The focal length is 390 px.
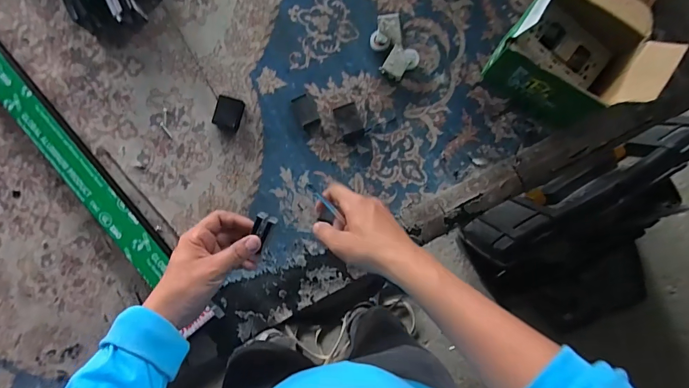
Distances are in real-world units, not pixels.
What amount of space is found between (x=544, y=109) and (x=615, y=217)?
34.13 inches

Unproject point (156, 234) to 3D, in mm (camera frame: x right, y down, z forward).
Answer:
(-260, 56, 539)

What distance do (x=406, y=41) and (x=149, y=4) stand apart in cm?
37.9

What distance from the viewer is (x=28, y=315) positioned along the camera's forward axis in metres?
0.55

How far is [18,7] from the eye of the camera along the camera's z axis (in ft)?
1.92

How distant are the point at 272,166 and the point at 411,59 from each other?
0.25 m

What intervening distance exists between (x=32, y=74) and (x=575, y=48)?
2.500ft

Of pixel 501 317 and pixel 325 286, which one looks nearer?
pixel 501 317

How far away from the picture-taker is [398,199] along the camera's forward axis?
54.6cm

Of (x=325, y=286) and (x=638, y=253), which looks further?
(x=638, y=253)

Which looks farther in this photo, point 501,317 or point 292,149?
point 292,149

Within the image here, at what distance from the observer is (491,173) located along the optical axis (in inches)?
21.44

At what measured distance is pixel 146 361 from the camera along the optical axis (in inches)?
13.78

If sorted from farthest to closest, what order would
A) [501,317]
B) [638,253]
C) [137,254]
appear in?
[638,253] → [137,254] → [501,317]

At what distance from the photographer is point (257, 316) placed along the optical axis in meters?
0.53

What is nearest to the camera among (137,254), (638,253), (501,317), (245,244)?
(501,317)

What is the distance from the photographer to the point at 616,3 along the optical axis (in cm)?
48.2

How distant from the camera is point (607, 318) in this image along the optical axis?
126.7cm

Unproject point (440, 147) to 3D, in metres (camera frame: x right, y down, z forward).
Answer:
(0.137, -0.066, 0.554)

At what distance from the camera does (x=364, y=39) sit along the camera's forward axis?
56.6cm

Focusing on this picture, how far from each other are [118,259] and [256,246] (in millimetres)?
261

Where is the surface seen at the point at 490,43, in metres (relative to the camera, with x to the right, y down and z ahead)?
(0.210, -0.217, 0.559)

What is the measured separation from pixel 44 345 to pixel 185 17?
503 millimetres
